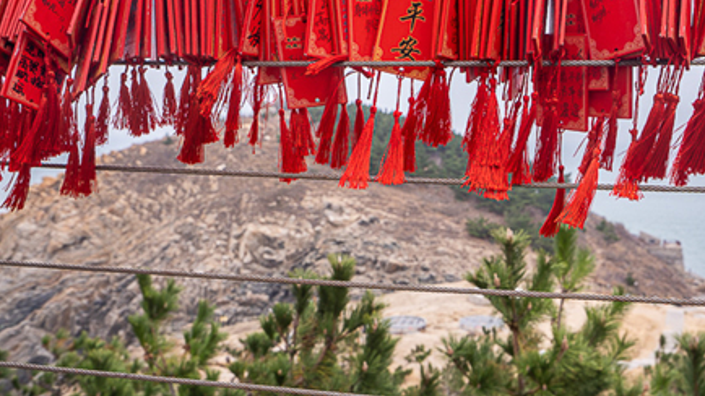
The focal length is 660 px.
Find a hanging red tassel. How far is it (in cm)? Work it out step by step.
Position in the image: (484, 145)
Edges: (484, 78), (486, 197)
Size in the image = sqrt((486 - 484)^2 + (197 - 78)^2) = 119 px
Physical size: about 11.2 cm
Distance from the camera = focal length * physical size / size in the image = 660 * 11.2 / 119 = 62.1 cm
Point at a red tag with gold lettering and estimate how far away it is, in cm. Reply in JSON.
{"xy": [611, 5], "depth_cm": 59.3}
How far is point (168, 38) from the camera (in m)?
0.679
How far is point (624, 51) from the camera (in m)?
0.587
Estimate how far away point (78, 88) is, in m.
0.679
